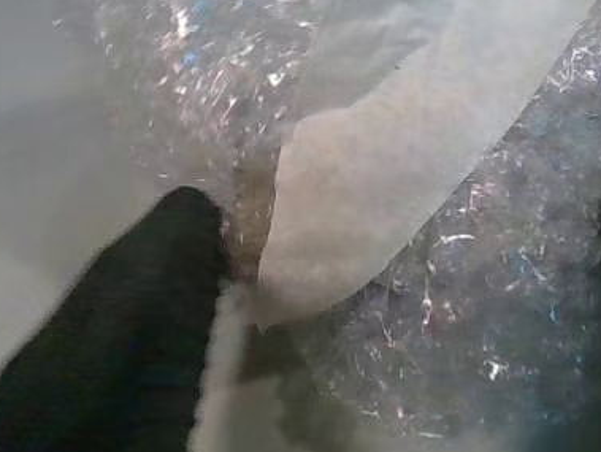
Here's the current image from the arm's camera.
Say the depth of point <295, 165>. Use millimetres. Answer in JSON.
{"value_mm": 85}
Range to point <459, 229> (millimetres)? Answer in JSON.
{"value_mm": 92}
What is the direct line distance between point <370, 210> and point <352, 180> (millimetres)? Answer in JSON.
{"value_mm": 5}
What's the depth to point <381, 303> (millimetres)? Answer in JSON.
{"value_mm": 96}
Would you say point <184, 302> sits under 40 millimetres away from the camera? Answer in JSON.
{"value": false}
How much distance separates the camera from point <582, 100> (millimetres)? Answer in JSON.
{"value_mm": 90}
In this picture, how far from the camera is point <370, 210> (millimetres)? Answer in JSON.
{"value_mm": 87}
